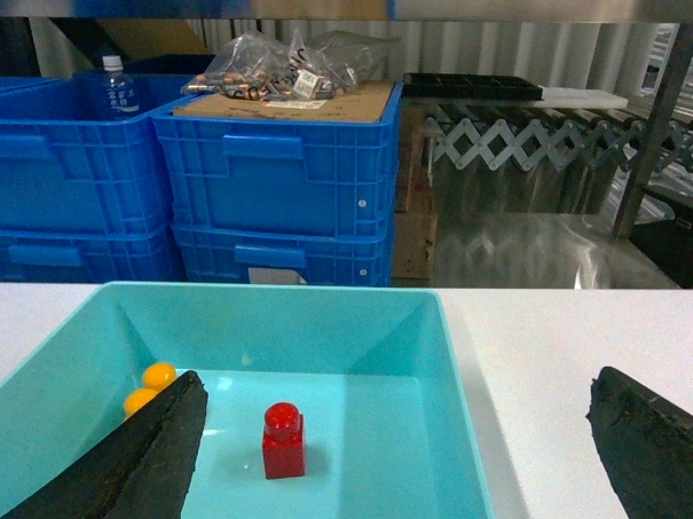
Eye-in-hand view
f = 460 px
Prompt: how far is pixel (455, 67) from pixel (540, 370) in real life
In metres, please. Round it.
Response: 1.79 metres.

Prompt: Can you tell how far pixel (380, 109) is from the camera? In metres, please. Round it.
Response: 0.71 metres.

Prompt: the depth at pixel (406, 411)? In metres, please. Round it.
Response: 0.42 metres.

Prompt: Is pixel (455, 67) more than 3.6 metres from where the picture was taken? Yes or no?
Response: No.

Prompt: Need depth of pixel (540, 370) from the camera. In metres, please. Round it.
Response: 0.48 metres.

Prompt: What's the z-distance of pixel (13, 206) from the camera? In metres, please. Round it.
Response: 0.64 metres.

